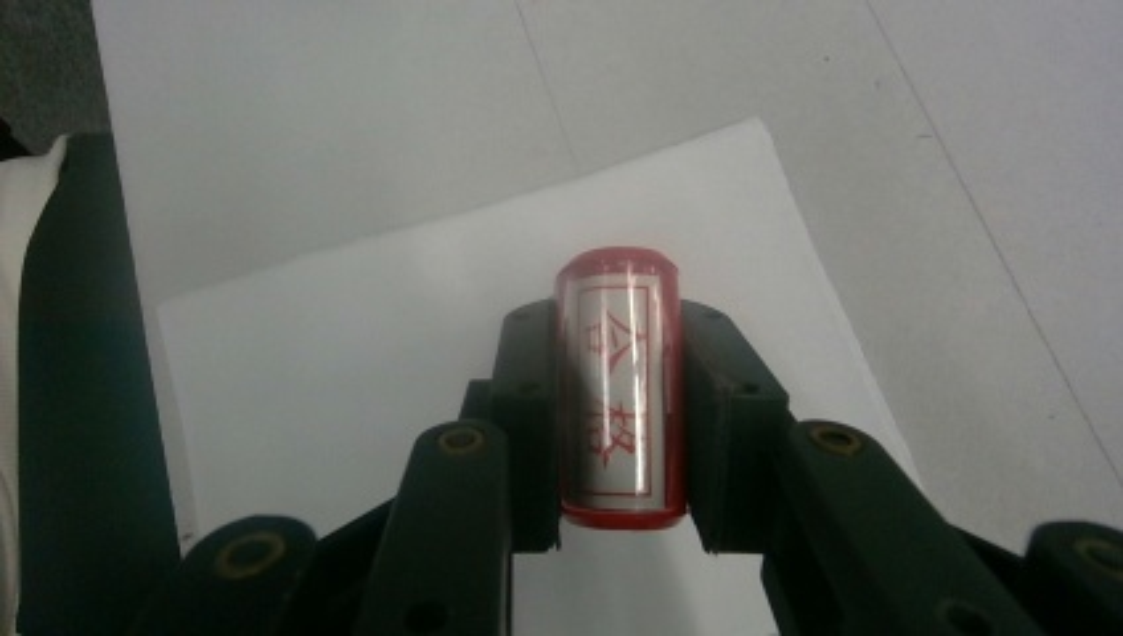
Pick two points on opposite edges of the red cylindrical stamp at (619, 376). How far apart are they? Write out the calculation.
Physical size ≈ 4.3 cm
Edge pixels: (617, 247), (622, 528)
Apparent size = √((622 - 617)² + (528 - 247)²) = 281 px
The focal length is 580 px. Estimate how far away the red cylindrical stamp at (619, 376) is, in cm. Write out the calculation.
Distance from the camera = focal length · physical size / apparent size = 580 · 4.3 / 281 = 8.9 cm
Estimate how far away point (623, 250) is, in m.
0.094
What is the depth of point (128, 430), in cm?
15.6
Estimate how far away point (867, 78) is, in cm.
15.1
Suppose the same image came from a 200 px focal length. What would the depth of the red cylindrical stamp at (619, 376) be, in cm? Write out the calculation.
Distance from the camera = focal length · physical size / apparent size = 200 · 4.3 / 281 = 3.1 cm
